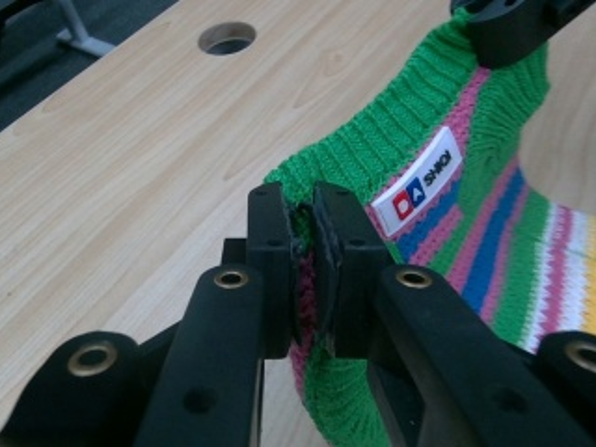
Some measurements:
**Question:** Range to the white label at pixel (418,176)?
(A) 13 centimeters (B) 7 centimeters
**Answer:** A

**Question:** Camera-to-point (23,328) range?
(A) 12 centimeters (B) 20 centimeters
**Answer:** B

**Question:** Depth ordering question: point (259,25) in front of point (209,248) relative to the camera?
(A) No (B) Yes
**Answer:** A

